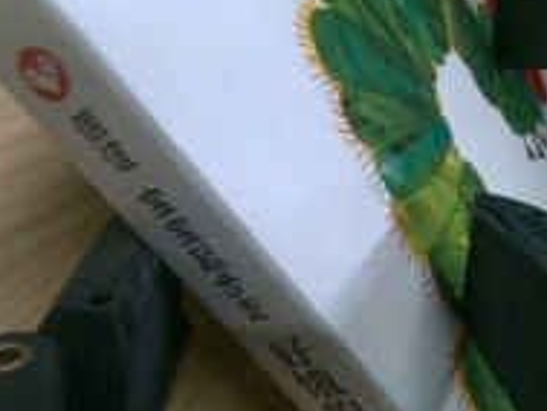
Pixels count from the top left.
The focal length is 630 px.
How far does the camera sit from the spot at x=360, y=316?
roughly 0.080 metres

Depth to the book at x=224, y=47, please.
roughly 0.076 metres

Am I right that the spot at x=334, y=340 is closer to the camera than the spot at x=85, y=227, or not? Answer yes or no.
yes

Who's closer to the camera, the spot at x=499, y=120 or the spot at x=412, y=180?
the spot at x=412, y=180

